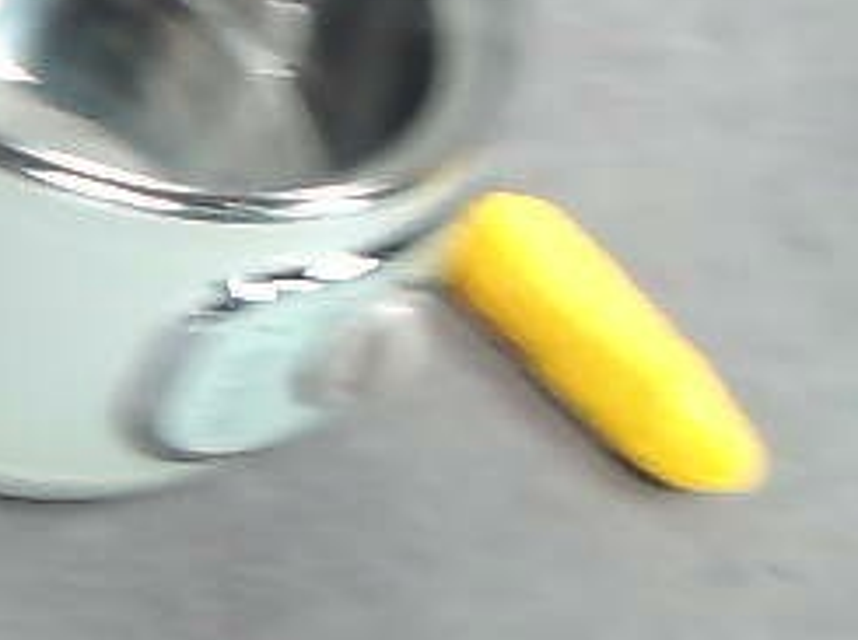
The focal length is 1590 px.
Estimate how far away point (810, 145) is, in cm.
71.7
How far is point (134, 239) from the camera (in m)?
0.348
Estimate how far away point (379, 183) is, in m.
0.377
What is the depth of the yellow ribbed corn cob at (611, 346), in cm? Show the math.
Actual size ≈ 4.5 cm
Endpoints: (560, 398), (654, 304)
Size in the image = sqrt((654 - 560)^2 + (398 - 304)^2) = 133 px
Distance = focal length * actual size / size in the image = 1590 * 4.5 / 133 = 53.8 cm
